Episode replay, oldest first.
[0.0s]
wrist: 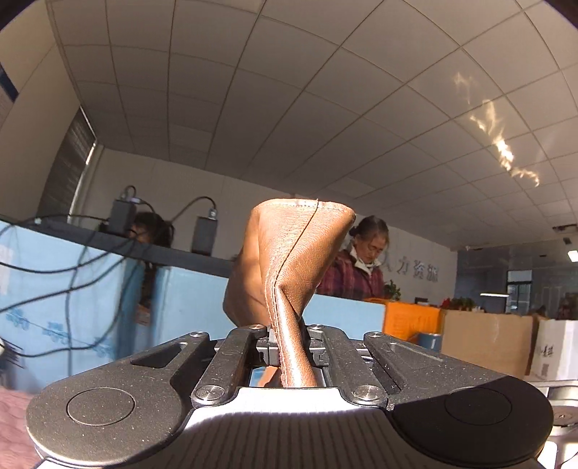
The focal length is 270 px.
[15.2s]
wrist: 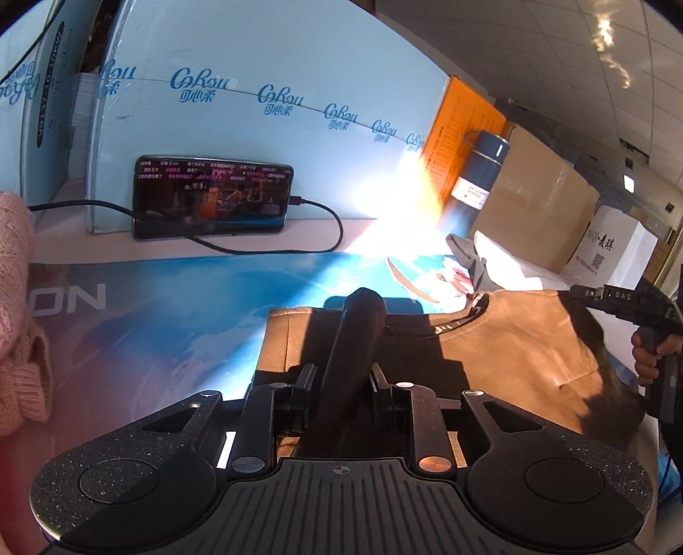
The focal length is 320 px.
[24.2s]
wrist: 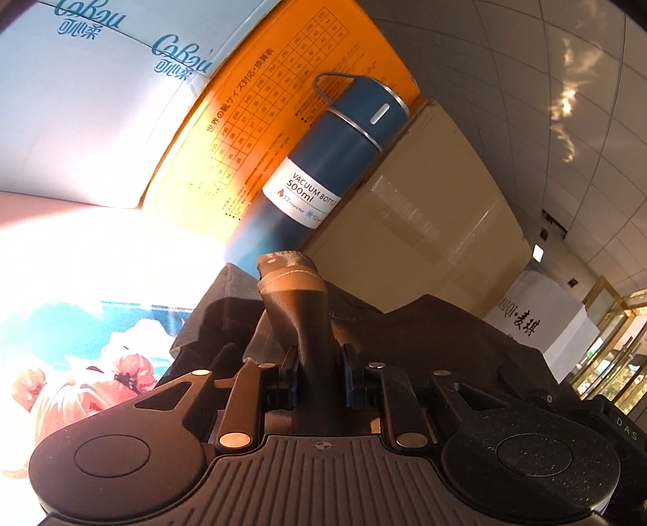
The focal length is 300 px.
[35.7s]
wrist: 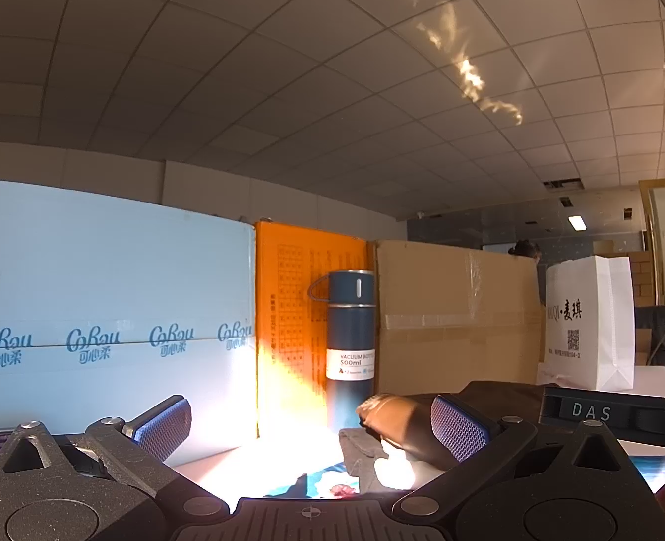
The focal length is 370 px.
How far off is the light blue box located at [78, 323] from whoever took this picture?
0.26m
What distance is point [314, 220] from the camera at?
5.21m
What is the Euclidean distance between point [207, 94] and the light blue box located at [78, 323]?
2.94m
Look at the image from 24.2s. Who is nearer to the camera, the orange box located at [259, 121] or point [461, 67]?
the orange box located at [259, 121]
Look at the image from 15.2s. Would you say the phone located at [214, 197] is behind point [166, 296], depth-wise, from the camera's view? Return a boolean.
true
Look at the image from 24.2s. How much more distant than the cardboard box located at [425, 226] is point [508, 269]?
0.12m
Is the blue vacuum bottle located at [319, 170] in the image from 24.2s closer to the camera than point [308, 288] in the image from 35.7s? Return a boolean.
true
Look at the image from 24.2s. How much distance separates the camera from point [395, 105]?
0.22m
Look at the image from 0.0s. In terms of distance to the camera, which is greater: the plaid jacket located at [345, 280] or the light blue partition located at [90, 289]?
the plaid jacket
